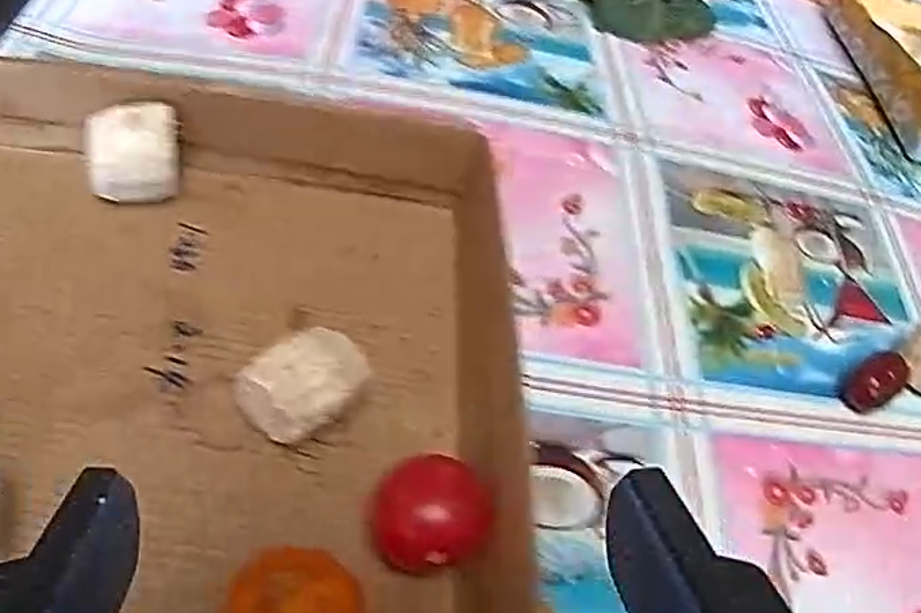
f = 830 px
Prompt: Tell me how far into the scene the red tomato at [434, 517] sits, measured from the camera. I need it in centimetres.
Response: 20.2 centimetres

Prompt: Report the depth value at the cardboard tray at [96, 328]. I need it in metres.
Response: 0.253 metres

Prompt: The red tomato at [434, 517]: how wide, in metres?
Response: 0.032 metres

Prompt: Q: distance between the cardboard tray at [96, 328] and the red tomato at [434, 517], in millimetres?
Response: 123 millimetres

